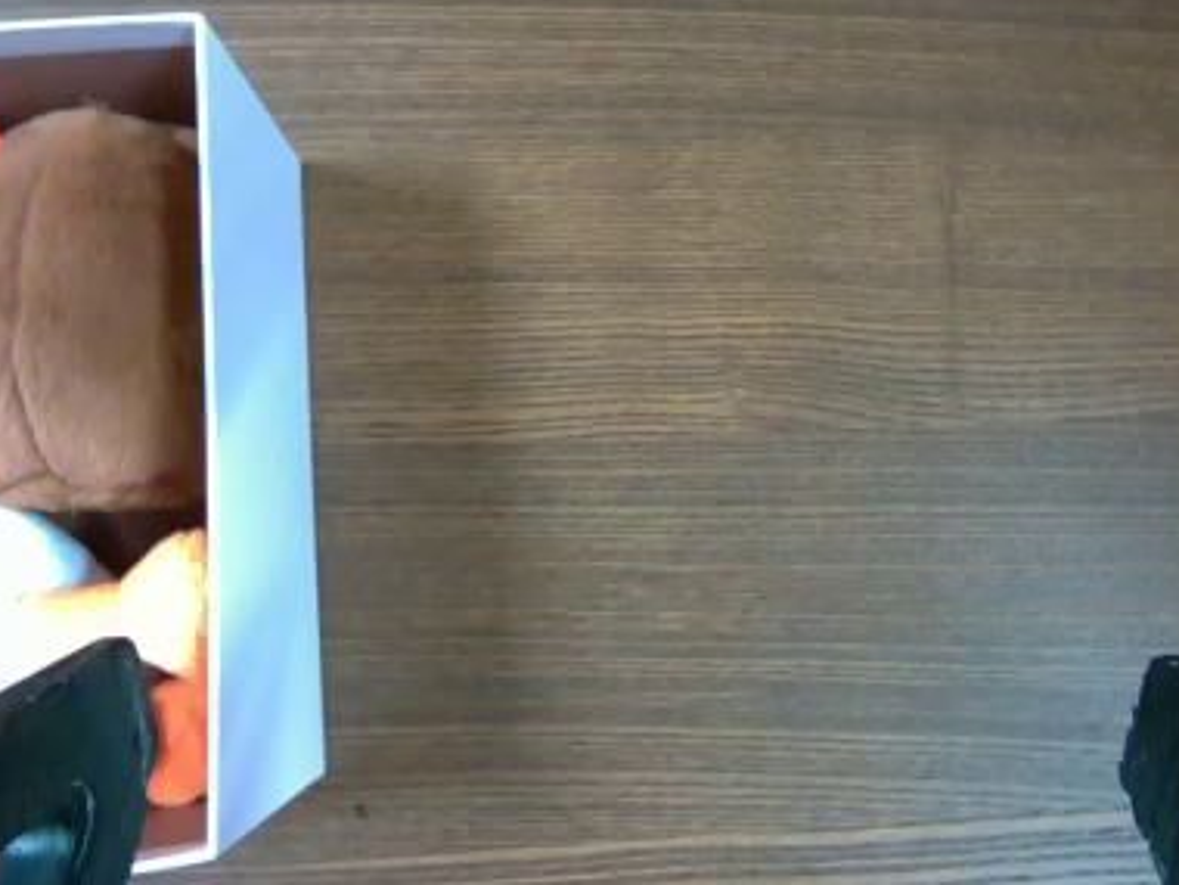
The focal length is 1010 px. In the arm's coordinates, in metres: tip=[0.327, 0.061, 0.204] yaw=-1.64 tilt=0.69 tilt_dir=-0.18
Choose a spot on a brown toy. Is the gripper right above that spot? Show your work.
Brown toy: at (69, 392)
Spot straight below the gripper: (591, 621)
Gap right in the picture ≈ -0.124 m
Gap up in the picture ≈ 0.052 m
Picture right, in the arm's axes = (cos(yaw), sin(yaw)) = (cos(-1.64), sin(-1.64)) = (-0.069, -0.998)
Picture up, in the arm's axes = (-sin(yaw), cos(yaw)) = (0.998, -0.069)
Move = gap right × picture right + gap up × picture up = -0.124 × (-0.069, -0.998) + 0.052 × (0.998, -0.069) = (0.060, 0.120) m
Target = tip + move = (0.327, 0.061) + (0.060, 0.120) = (0.387, 0.181) m
Distance to move = √(0.060² + 0.120²) = 0.134 m
Lined up (within 0.02 m)? 0.134 ≥ 0.02, so no
